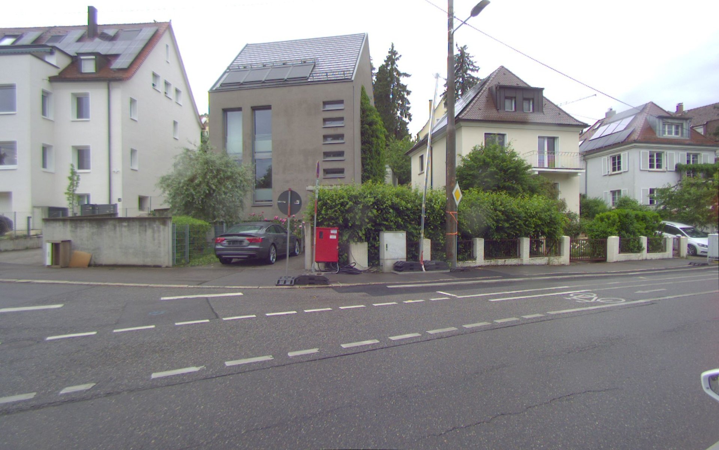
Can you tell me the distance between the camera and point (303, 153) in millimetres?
18721

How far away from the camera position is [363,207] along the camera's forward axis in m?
11.4

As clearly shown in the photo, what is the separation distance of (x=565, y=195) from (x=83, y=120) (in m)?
30.9

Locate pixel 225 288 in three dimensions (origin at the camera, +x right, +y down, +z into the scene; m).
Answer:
(-3.01, 1.27, 8.08)

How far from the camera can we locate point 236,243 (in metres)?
11.7

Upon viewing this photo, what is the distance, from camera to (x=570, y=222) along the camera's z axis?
24446 millimetres

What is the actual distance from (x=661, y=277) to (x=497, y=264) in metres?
4.78

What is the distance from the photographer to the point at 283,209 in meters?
9.04

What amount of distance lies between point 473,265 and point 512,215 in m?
2.84

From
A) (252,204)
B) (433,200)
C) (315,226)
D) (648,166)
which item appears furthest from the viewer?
(648,166)

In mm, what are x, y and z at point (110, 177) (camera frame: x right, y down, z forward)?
(-14884, -2841, 21781)

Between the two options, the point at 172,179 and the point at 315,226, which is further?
the point at 172,179

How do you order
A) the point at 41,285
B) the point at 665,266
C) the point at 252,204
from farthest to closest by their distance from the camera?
the point at 252,204 > the point at 665,266 > the point at 41,285

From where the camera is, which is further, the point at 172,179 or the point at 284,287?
the point at 172,179

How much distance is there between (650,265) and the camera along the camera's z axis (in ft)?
49.0

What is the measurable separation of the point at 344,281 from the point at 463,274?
3745 millimetres

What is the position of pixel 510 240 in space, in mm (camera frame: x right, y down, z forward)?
(6046, 508, 15037)

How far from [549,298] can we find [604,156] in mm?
32689

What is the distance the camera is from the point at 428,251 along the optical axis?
41.7 ft

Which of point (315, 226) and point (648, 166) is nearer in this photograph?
point (315, 226)

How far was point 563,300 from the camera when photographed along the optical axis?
755 centimetres

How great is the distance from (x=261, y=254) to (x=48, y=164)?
741 inches

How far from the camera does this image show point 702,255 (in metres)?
18.5
